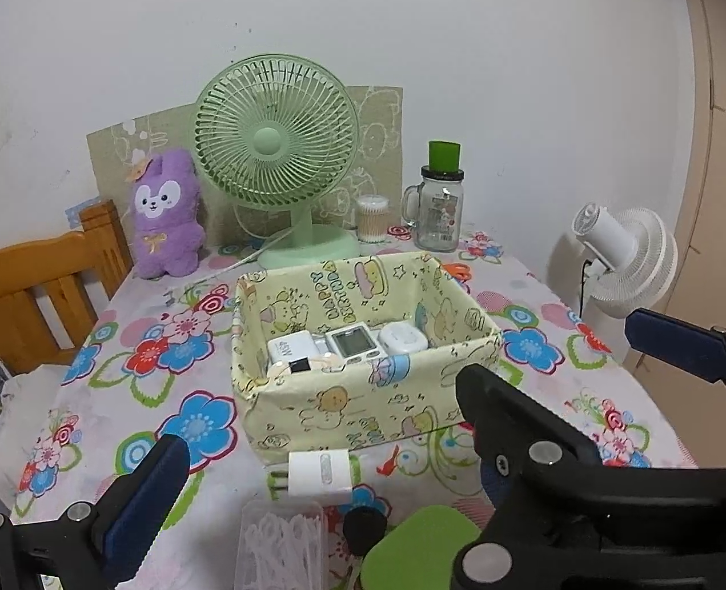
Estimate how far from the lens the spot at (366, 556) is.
0.185m
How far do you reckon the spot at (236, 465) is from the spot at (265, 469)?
0.026m
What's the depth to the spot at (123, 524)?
0.055m
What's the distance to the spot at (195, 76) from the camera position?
0.476m
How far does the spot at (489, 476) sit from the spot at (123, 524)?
0.091m
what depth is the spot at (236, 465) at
0.252m
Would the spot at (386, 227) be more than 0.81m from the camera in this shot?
No
